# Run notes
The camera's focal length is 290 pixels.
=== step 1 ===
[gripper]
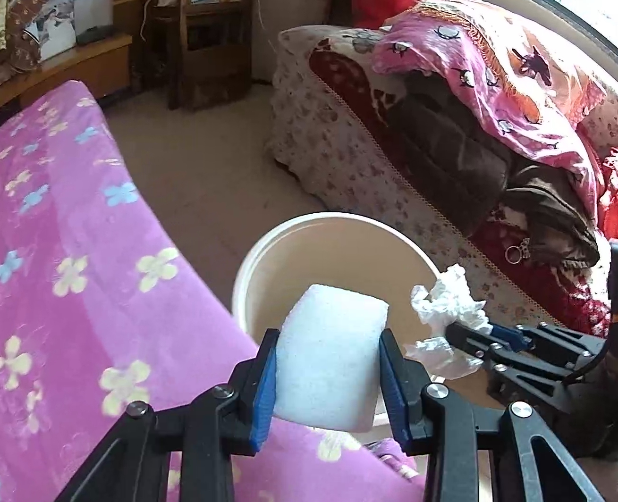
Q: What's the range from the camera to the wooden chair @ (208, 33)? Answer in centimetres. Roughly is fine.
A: 100
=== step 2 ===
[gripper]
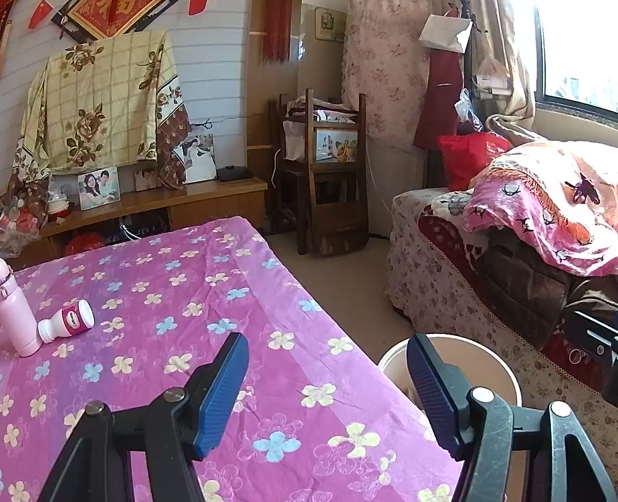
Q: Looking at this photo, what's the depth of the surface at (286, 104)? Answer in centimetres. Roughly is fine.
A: 158
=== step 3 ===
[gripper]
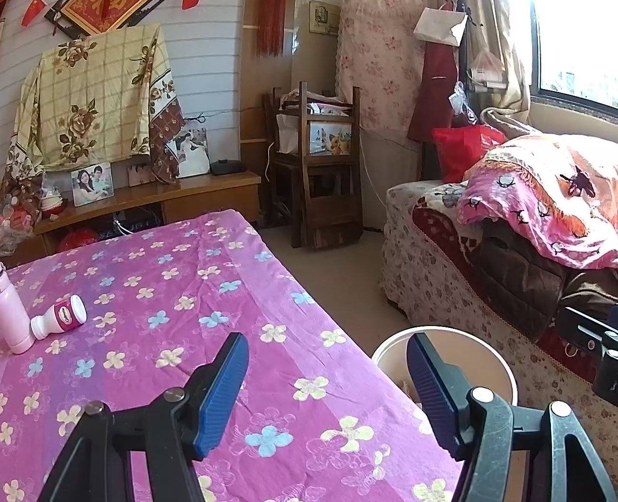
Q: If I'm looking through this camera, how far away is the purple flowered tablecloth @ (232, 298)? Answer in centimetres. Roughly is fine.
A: 45
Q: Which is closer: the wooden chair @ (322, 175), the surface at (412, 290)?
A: surface at (412, 290)
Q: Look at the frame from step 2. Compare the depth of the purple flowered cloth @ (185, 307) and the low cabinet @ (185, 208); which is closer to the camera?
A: purple flowered cloth
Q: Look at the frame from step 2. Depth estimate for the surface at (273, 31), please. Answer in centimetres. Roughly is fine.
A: 142
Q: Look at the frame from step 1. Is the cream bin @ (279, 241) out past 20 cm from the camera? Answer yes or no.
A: Yes.
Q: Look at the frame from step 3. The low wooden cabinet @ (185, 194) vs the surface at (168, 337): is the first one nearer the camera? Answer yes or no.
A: No.
